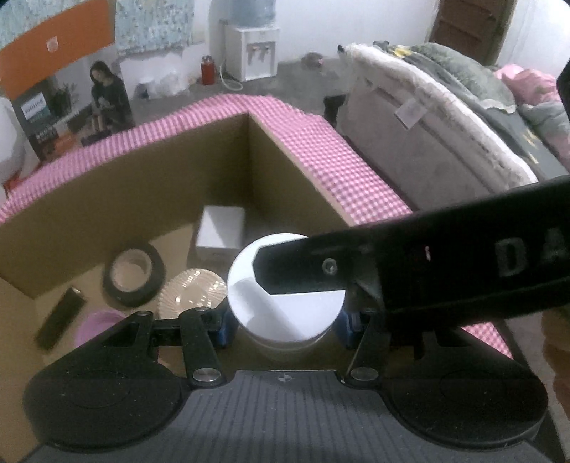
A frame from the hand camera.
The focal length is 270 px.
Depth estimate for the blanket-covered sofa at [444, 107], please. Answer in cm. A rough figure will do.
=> 40 cm
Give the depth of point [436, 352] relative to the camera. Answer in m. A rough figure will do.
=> 0.06 m
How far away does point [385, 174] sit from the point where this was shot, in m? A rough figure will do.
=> 0.63 m
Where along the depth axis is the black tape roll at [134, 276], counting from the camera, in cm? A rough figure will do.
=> 22 cm
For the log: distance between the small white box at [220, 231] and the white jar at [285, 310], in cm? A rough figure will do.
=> 15 cm
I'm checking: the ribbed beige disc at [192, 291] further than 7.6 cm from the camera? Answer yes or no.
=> yes
